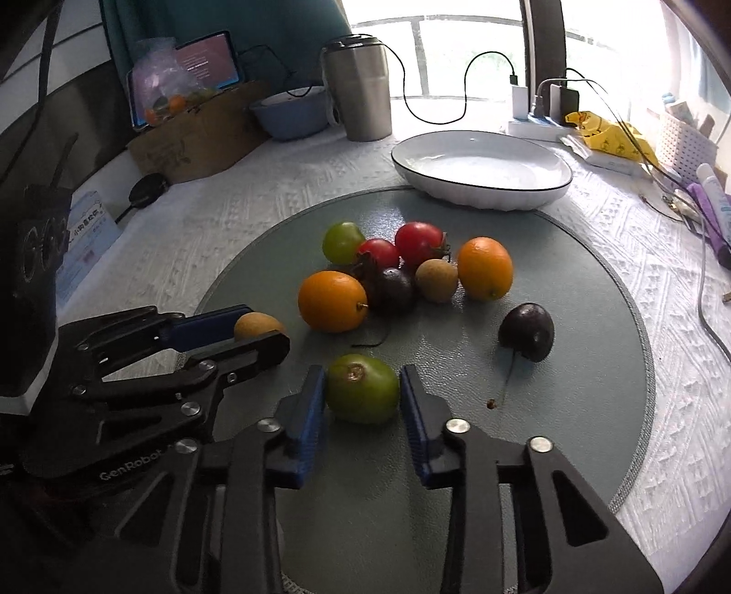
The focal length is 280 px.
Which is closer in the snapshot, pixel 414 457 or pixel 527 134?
pixel 414 457

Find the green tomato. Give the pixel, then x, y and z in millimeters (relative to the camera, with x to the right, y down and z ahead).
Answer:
(360, 389), at (0, 34, 102)

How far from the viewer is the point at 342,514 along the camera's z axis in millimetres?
93

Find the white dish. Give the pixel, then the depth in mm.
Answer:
(481, 166), 252 mm

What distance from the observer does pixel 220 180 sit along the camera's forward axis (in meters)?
0.38

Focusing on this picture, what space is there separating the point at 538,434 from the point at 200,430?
0.14 m

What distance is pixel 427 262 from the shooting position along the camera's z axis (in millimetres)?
150

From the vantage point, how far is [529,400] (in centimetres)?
10.8

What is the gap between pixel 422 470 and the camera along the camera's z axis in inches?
2.70

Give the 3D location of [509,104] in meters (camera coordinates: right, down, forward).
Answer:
(0.233, -0.306, 0.318)

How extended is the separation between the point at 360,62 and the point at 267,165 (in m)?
0.20

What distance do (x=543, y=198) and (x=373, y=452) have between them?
0.20 meters

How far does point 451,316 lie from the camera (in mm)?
148

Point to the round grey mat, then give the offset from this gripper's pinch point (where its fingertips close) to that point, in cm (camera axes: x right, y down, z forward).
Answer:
[570, 411], offset (9.8, 1.7, -3.1)

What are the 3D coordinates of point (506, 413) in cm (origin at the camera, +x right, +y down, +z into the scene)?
(6.6, 5.2, 10.8)

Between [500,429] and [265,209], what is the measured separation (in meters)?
0.28

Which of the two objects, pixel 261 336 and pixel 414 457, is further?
pixel 261 336

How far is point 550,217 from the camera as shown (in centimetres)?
19.0

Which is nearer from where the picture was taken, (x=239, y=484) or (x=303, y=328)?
(x=239, y=484)

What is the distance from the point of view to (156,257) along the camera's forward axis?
26.6 centimetres
